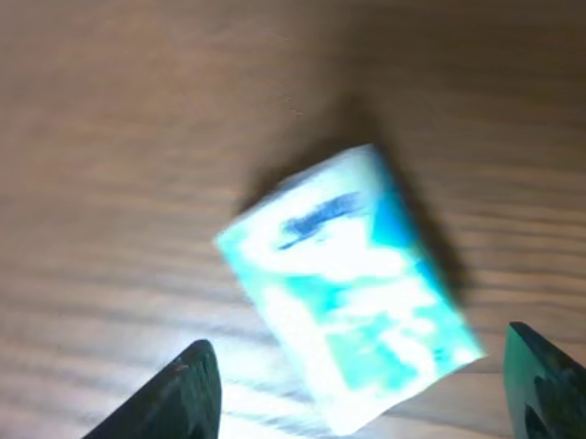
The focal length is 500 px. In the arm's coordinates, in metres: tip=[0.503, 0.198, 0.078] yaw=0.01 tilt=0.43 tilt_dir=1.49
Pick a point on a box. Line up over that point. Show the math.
Box: pixel (351, 288)
Where the gripper would land: (339, 317)
Offset right in the image ≈ 0.003 m
Offset up in the image ≈ 0.009 m
Image right, in the arm's axes = (cos(yaw), sin(yaw)) = (cos(0.01), sin(0.01)) = (1.000, 0.010)
Image up, in the arm's axes = (-sin(yaw), cos(yaw)) = (-0.010, 1.000)
Move = offset right × image right + offset up × image up = 0.003 × (1.000, 0.010) + 0.009 × (-0.010, 1.000) = (0.003, 0.009) m
New position = tip + move = (0.503, 0.198) + (0.003, 0.009) = (0.506, 0.207) m
Distance to move = √(0.003² + 0.009²) = 0.009 m
Lined up before the move (within 0.02 m)? 0.009 < 0.02, so yes
